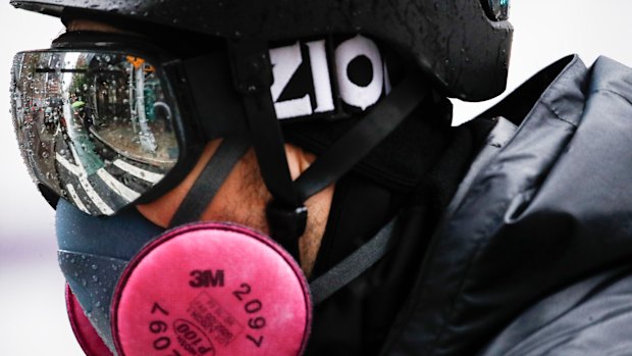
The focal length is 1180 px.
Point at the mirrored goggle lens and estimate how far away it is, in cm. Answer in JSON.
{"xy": [93, 126], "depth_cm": 63.0}
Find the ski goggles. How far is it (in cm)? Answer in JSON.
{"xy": [161, 109], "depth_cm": 61.1}
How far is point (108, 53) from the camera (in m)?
0.613
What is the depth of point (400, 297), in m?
0.630
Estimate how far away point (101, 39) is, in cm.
61.8
